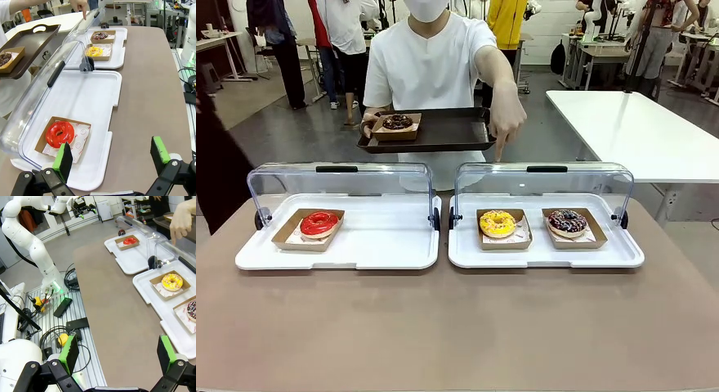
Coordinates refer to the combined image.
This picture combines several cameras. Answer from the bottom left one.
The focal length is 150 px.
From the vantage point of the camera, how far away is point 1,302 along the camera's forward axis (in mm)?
1140

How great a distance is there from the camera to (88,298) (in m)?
0.730

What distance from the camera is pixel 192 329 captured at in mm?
445

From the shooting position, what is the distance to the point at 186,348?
1.341 feet

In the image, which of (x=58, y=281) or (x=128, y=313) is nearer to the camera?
(x=128, y=313)

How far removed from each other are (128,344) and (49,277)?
2.410 ft

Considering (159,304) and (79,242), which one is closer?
(159,304)

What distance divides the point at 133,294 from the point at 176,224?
1.173 ft

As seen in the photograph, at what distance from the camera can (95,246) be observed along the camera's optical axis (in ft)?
3.541

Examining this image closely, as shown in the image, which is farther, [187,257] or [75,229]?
[75,229]

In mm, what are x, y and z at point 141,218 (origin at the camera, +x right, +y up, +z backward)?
(906, 1631, -2805)

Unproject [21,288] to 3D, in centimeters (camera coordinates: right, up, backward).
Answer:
(-66.7, 4.7, -117.8)

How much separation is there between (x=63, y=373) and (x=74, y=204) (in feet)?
3.369

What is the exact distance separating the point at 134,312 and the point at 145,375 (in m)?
0.260

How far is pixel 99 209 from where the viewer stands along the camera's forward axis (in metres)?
3.638

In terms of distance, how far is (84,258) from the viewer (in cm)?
100.0

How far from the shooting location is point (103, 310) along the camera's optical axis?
0.650 meters
